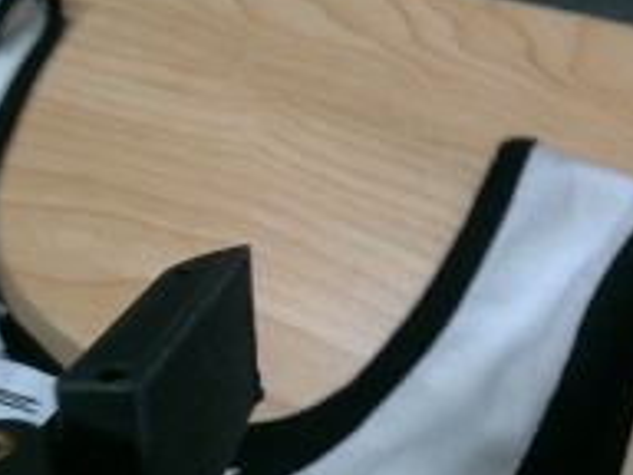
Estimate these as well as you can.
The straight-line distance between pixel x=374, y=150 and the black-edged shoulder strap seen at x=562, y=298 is 3 inches.
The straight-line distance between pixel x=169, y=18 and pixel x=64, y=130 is 2 inches.
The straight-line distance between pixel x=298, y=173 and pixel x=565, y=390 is 4 inches.
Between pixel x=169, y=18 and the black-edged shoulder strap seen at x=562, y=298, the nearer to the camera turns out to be the black-edged shoulder strap seen at x=562, y=298.
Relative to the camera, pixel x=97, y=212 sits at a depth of 8 inches.
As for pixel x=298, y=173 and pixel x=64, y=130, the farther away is pixel x=64, y=130.
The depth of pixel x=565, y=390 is 5 inches.
